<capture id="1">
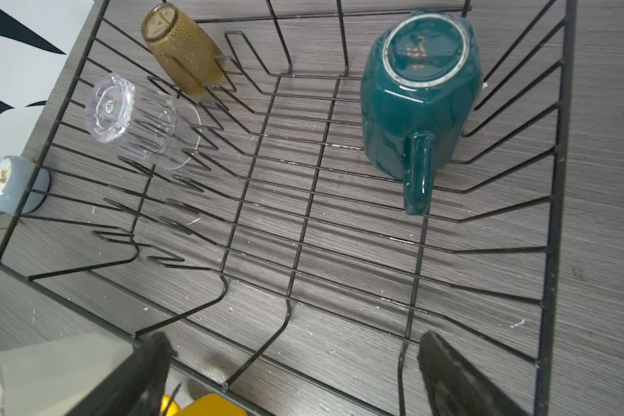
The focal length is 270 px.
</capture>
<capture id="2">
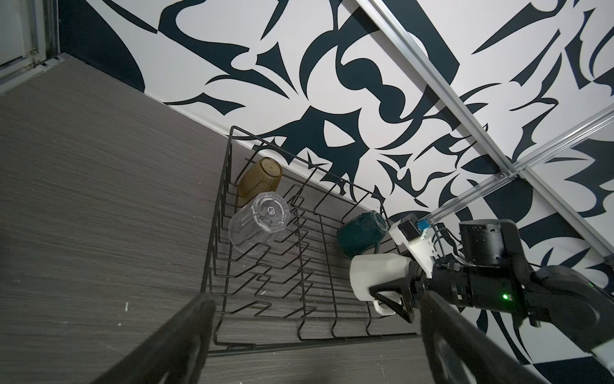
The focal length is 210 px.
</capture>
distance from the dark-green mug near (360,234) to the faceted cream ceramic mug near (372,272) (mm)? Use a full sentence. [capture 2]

The straight-line distance between the dark-green mug near (360,234) and the faceted cream ceramic mug near (372,272) is 115 millimeters.

